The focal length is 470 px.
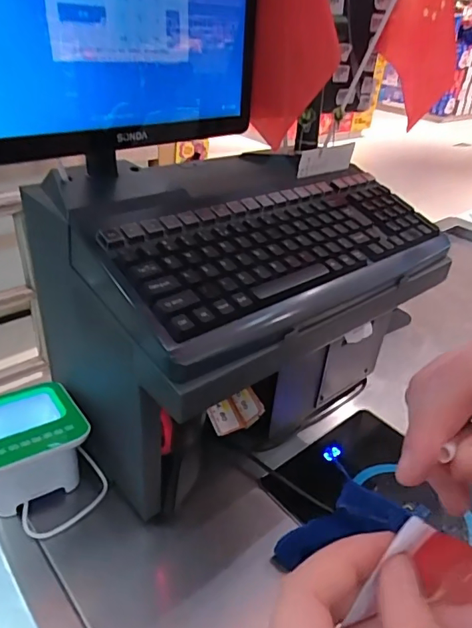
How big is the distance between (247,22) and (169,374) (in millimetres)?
346

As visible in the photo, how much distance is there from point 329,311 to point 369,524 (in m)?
0.221

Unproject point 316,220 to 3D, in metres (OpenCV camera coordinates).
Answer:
(0.083, -0.096, 0.486)

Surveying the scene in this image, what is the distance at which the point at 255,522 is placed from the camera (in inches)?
19.62

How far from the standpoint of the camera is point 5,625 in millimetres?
413

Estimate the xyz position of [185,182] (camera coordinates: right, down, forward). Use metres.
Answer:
(-0.051, -0.133, 0.479)

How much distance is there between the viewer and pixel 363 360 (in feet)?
2.202

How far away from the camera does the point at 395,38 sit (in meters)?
0.582

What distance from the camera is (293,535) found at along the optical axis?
46.2 centimetres

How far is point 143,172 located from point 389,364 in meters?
0.479

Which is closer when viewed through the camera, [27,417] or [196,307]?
[196,307]

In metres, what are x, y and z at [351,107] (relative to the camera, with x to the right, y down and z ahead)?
(0.155, -0.278, 0.638)

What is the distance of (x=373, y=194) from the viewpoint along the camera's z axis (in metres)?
0.562

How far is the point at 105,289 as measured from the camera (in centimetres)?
36.7

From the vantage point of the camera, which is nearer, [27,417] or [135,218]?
[135,218]

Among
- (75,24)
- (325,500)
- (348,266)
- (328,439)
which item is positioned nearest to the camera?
(75,24)

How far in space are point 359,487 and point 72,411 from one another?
0.323 metres

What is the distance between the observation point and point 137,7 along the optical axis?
0.356m

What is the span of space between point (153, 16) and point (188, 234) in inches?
6.65

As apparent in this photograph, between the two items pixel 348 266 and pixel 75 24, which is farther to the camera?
pixel 348 266

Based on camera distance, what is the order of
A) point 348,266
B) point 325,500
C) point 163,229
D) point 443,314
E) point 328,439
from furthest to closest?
point 443,314 → point 328,439 → point 325,500 → point 348,266 → point 163,229

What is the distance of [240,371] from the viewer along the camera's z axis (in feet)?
1.204

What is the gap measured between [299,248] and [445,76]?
356 millimetres
